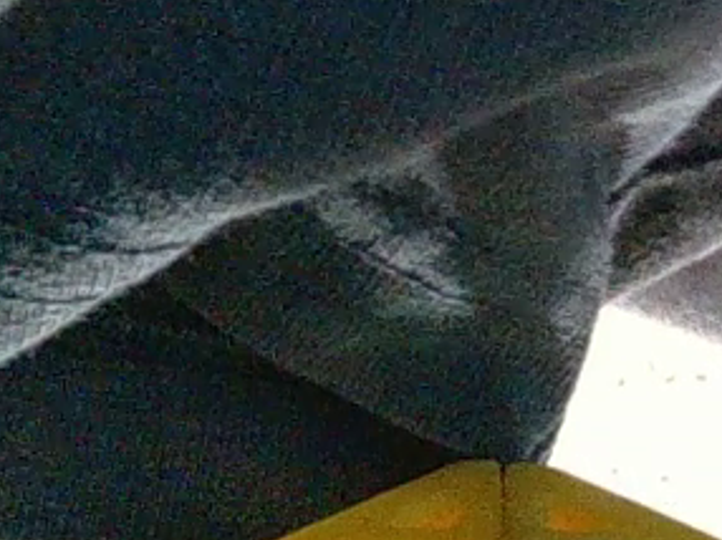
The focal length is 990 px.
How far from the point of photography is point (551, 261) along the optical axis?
3.46 inches

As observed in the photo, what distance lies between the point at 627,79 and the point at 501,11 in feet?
0.044

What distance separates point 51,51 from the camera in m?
0.071

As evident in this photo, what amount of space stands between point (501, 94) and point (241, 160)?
0.020 m

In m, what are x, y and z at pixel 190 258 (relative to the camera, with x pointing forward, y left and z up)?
(0.091, 0.015, 0.001)

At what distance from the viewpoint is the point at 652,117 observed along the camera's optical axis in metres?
0.082

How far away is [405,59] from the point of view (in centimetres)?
7.1

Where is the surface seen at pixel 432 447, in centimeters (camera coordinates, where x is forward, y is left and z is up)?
(10.5, -0.8, -1.8)

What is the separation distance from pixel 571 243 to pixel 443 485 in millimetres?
24

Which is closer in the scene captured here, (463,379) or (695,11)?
(695,11)

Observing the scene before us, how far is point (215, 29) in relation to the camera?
0.229 feet

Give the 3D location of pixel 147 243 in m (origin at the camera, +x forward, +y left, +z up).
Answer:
(0.079, 0.016, 0.002)

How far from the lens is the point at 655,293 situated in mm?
110

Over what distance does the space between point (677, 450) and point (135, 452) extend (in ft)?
0.262

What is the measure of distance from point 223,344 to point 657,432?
0.225ft

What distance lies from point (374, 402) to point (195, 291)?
0.068ft

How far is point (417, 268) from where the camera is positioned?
8.9cm

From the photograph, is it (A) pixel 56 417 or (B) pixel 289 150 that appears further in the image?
(A) pixel 56 417

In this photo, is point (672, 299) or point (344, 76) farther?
point (672, 299)

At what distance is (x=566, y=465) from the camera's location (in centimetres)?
13.6

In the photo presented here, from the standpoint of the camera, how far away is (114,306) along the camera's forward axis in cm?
9.8
